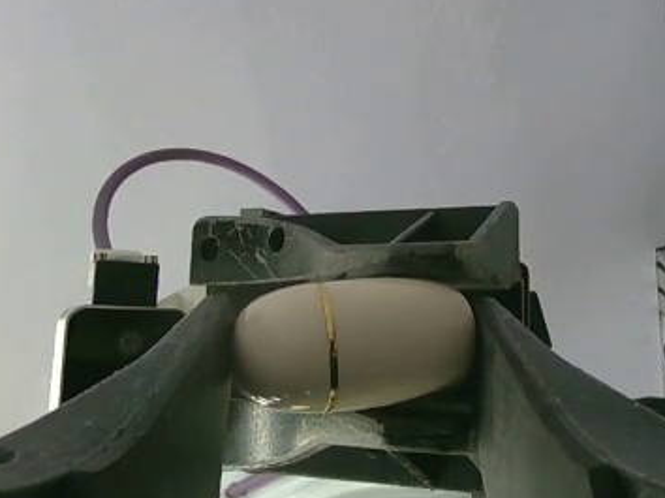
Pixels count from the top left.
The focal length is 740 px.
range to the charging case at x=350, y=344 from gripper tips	15 mm
